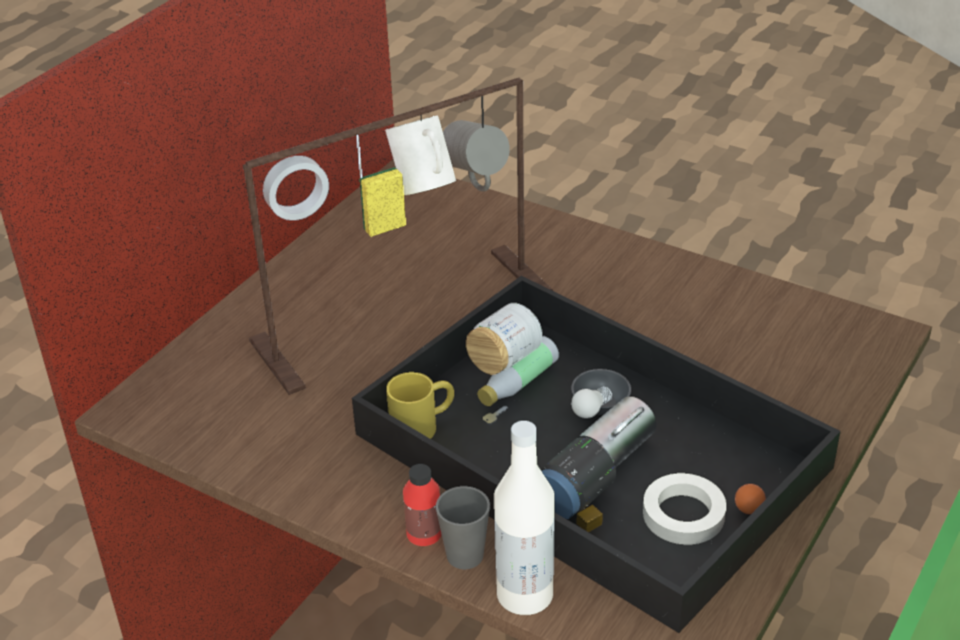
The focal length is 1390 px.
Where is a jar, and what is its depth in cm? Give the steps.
Location: (504, 339)
Edge pixels: (472, 360), (535, 318)
Span in pixels = √((535 - 472)² + (360 - 318)²) = 76 px
True span ≈ 11.8 cm
Depth = focal length · true span / span in pixels = 1390 · 11.8 / 76 = 215.8 cm
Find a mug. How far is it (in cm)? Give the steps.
Location: (476, 149)
Edge pixels: (450, 124), (499, 169)
Span in pixels = √((499 - 450)² + (169 - 124)²) = 67 px
True span ≈ 11.5 cm
Depth = focal length · true span / span in pixels = 1390 · 11.5 / 67 = 238.6 cm
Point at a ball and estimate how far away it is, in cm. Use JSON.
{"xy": [749, 498], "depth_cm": 195.6}
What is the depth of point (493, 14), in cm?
523.1
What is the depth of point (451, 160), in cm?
228.6
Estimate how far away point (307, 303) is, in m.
2.402
